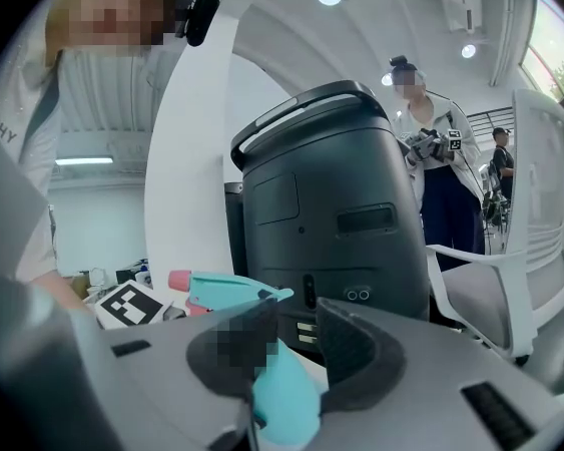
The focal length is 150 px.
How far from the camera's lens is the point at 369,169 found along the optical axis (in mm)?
280

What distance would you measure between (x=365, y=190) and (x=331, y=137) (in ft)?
0.501

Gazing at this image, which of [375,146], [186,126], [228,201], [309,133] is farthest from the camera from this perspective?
[228,201]

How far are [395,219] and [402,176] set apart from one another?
0.337 ft

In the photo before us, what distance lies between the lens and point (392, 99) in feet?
10.043

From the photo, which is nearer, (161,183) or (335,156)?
(335,156)

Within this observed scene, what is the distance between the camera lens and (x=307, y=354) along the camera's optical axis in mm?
356

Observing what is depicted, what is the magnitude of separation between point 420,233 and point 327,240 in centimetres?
21.4

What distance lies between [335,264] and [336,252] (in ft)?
0.089

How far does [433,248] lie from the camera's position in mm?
345

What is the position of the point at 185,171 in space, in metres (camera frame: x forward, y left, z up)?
(0.406, 0.290, 0.159)

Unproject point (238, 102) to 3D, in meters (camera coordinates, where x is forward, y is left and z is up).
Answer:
(1.621, 0.585, 1.573)

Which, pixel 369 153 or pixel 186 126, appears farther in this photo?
pixel 186 126

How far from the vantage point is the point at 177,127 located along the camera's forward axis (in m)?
0.387

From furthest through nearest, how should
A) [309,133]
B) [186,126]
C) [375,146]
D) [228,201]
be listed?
[228,201] → [186,126] → [309,133] → [375,146]

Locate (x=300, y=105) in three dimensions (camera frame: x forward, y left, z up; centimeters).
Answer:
(29.3, -3.6, 27.5)

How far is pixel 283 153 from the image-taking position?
0.389 m

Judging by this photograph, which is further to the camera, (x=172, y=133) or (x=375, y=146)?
(x=172, y=133)

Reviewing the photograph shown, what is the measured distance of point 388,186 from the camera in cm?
26.5

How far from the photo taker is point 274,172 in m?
0.405

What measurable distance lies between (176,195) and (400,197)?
558mm

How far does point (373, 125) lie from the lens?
10.96 inches

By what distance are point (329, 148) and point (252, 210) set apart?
28.1cm
